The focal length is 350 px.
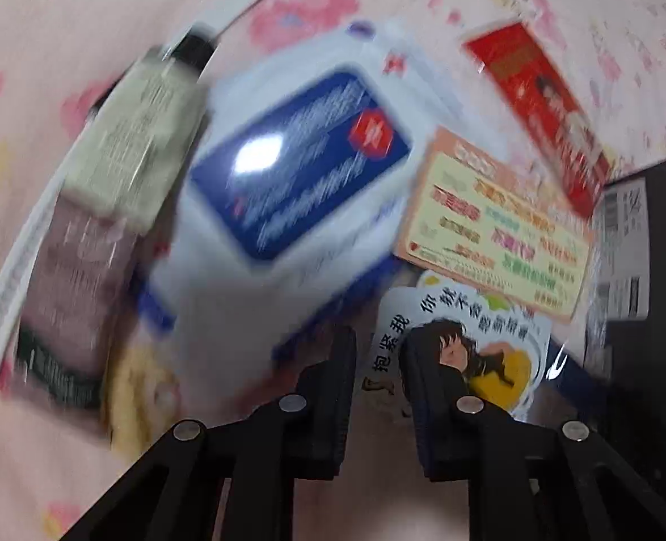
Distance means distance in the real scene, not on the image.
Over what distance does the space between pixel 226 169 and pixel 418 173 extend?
0.070m

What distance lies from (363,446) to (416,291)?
0.067m

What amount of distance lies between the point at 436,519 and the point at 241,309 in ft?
0.450

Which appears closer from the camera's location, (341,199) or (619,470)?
(619,470)

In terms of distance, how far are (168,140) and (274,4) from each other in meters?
0.094

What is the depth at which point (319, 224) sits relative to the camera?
11.8 centimetres

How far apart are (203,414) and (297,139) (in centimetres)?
10.1

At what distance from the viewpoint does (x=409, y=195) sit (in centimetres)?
12.5

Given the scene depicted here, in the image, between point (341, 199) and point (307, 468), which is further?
point (341, 199)

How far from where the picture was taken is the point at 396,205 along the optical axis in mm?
123

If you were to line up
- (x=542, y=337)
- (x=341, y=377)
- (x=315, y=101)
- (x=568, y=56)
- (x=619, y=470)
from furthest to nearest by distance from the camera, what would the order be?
(x=568, y=56)
(x=542, y=337)
(x=315, y=101)
(x=341, y=377)
(x=619, y=470)

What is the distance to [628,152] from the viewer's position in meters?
0.228

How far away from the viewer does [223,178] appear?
11.0cm

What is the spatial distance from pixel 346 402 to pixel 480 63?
7.31 inches

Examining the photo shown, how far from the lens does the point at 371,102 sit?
118 mm

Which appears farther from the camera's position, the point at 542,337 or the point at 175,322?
the point at 542,337

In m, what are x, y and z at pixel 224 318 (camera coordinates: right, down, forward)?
(-0.037, 0.016, 0.113)

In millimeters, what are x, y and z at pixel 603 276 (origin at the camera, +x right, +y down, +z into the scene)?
(182, 7, 185)

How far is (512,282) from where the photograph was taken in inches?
5.33

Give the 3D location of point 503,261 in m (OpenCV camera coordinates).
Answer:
(0.071, -0.003, 0.134)

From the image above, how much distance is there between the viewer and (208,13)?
0.117 m

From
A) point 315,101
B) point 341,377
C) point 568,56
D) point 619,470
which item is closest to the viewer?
point 619,470

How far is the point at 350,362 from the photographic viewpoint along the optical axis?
10.2 cm
